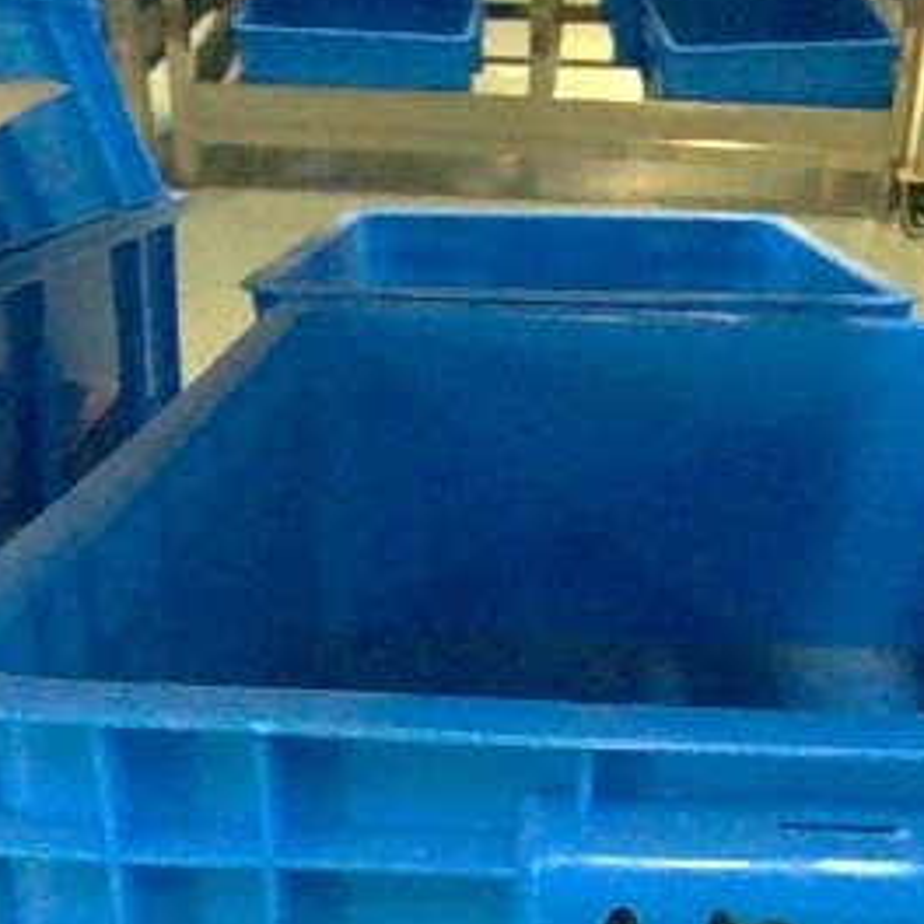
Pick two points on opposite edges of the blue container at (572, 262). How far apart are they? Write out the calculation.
Actual span ~ 31.6 cm
Endpoints: (278, 261), (855, 264)
Span in the image = sqrt((855 - 278)**2 + (264 - 261)**2) = 577 px
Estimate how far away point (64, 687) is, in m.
0.228
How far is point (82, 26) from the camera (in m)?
0.890
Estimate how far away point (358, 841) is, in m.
0.236
